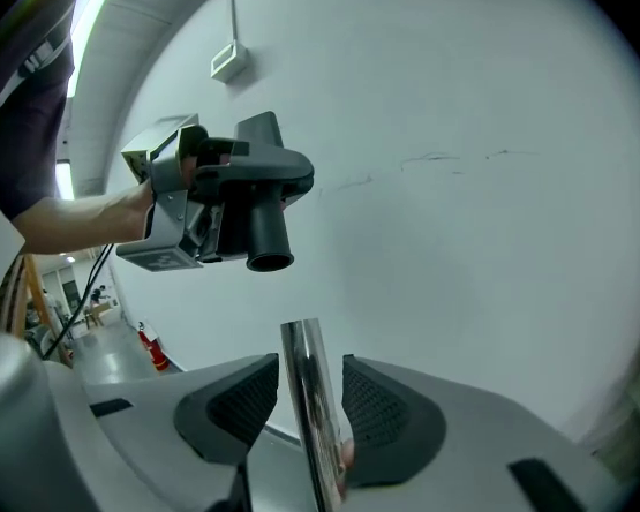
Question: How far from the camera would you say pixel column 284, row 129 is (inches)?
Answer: Close to 11.4 in.

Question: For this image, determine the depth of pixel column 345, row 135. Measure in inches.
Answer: Close to 10.0 in.

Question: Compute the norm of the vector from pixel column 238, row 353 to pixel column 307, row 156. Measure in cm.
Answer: The distance is about 57.4 cm.

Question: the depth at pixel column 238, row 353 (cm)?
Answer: Its depth is about 47.3 cm.

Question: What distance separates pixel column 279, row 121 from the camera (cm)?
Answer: Roughly 28.9 cm.

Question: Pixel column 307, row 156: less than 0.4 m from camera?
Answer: Yes

